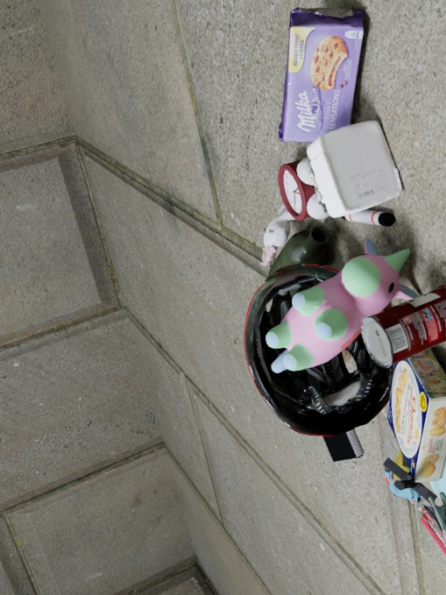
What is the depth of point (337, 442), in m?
1.540
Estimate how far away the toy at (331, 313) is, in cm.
109.2
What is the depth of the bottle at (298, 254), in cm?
132.9
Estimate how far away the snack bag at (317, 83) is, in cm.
105.4
